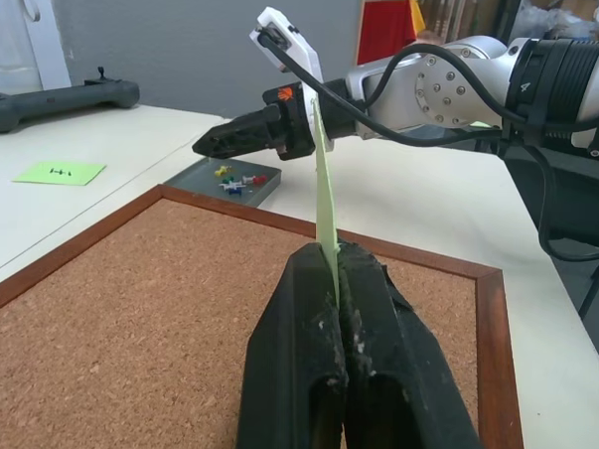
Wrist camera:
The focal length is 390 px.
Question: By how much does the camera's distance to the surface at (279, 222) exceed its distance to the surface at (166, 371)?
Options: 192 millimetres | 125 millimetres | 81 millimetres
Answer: 125 millimetres

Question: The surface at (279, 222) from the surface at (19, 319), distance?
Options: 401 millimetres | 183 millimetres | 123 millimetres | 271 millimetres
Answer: 183 millimetres

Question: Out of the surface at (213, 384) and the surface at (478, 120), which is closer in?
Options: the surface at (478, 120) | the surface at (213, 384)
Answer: the surface at (213, 384)

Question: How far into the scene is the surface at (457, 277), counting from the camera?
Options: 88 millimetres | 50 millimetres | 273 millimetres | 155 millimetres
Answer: 273 millimetres

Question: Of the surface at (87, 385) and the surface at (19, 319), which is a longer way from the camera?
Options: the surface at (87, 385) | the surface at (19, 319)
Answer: the surface at (19, 319)

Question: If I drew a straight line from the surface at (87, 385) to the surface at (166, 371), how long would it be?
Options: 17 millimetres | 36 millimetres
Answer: 36 millimetres

